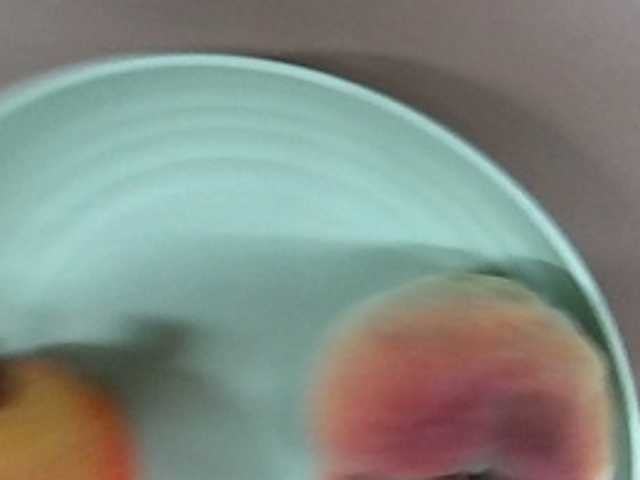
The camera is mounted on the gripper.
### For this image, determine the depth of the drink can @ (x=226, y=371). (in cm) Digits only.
not found

### If I'm looking through this camera, how far away is the green plate @ (x=219, y=204) (cm)? Digits only.
27.6

### What is the direct line distance between the spot at pixel (x=410, y=309) and the spot at pixel (x=616, y=11) (cm)? Digits only.
9.7

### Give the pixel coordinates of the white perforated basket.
not in view

